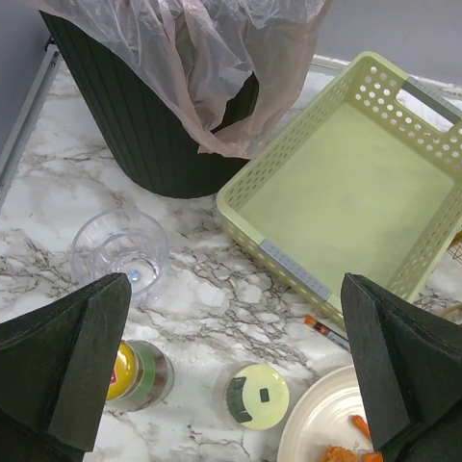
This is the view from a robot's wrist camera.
Tell me: right or left, which way does the yellow-green jar at (138, 372) have to move to be centred across the width of the photo?
right
If the gripper's fingertips can travel only 40 centimetres, is the pale-lidded jar at (258, 396) out of reach?
no
